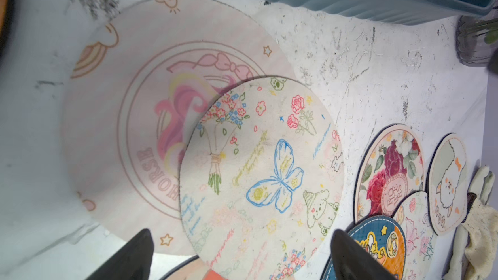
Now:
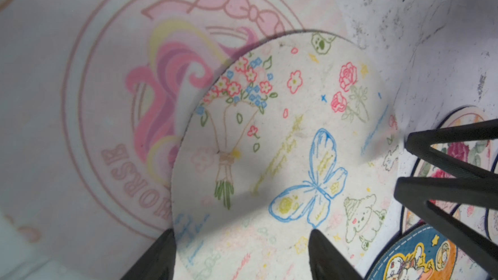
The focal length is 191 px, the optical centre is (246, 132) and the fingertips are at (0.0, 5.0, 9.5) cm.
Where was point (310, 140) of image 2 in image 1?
[274, 147]
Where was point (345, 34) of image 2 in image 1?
[294, 77]
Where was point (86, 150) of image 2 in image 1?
[128, 151]
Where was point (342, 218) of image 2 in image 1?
[303, 207]
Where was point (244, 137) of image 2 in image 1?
[227, 144]
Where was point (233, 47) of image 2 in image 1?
[220, 87]
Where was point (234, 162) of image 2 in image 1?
[221, 161]
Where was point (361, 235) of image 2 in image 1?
[320, 222]
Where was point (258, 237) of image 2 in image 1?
[239, 217]
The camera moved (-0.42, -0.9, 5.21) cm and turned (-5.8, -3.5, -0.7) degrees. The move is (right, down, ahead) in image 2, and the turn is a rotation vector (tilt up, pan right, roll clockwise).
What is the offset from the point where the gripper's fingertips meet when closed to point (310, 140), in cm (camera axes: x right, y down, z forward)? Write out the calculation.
Same point in image 1: (274, 147)
Lens distortion: small
With the camera's turn undone = (274, 147) rotated by (5.8, 3.5, 0.7) degrees = (286, 128)
Parallax in x = 286 - 310 = -24 px
Pixels from centre = 286 - 246 = 40 px
Depth = (focal length * move right - pixels from centre * move ahead) / parallax = (191 * (-0.42) - 40 * 5.21) / (-24) = (-80.22 - 208.4) / (-24) = -288.62 / (-24) = 12.0 cm
Right of the camera = (x - centre x) * depth / focal length = (310 - 246) * 12.0 / 191 = 4.0 cm
Down from the camera = (y - centre y) * depth / focal length = (140 - 132) * 12.0 / 191 = 0.5 cm
From the fingertips = (right, down, depth) - fingertips = (4.0, 0.5, 12.0) - (0.0, 5.0, 9.5) = (4.0, -4.5, 2.5) cm
Between the fingers? no
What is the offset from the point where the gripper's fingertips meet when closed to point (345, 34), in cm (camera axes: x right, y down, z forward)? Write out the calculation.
Same point in image 1: (294, 77)
Lens distortion: small
With the camera's turn undone = (294, 77) rotated by (5.8, 3.5, 0.7) degrees = (309, 55)
Parallax in x = 309 - 345 = -36 px
Pixels from centre = 309 - 246 = 63 px
Depth = (focal length * move right - pixels from centre * move ahead) / parallax = (191 * (-0.42) - 63 * 5.21) / (-36) = (-80.22 - 328.23) / (-36) = -408.45 / (-36) = 11.3 cm
Right of the camera ≈ 5.9 cm
Down from the camera ≈ -5.4 cm
From the fingertips = (right, down, depth) - fingertips = (5.9, -5.4, 11.3) - (0.0, 5.0, 9.5) = (5.9, -10.4, 1.8) cm
Between the fingers? no
